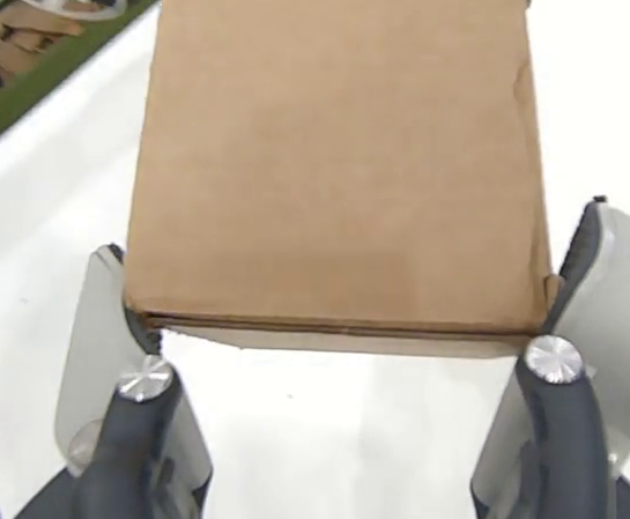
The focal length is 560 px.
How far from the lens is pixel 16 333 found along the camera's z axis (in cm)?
40.8

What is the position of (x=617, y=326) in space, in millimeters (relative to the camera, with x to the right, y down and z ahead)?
(46, 10, 81)

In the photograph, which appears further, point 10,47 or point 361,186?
point 10,47

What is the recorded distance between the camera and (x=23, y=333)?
15.95 inches

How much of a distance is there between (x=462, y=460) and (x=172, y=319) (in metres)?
0.197

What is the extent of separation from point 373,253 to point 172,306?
38 mm

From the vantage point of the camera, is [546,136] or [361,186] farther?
[546,136]

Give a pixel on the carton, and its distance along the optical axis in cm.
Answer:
(338,142), 10.3 cm

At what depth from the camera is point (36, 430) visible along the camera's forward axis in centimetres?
36.2

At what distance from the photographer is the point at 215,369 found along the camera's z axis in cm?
33.3

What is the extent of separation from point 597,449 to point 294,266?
5.6 centimetres

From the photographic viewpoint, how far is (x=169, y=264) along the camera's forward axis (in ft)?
0.344

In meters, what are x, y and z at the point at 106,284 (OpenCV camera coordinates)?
(-0.040, 0.005, 0.108)

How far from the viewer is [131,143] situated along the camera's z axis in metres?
0.455

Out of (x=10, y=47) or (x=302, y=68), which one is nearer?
(x=302, y=68)

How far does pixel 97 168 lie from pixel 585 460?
0.450 meters

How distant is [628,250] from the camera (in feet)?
0.282

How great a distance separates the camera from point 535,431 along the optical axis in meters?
0.076
